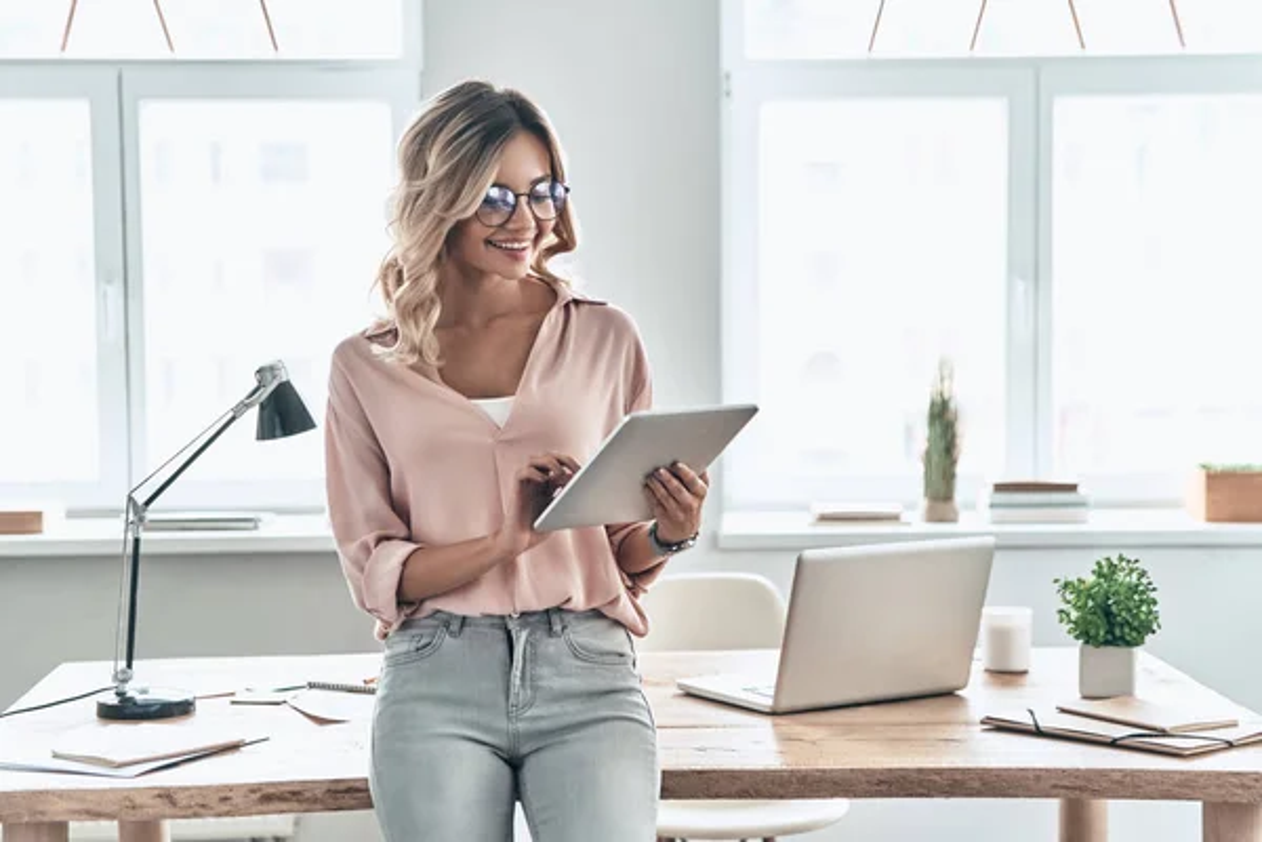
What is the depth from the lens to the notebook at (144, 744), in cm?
234.6
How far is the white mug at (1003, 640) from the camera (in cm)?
279.7
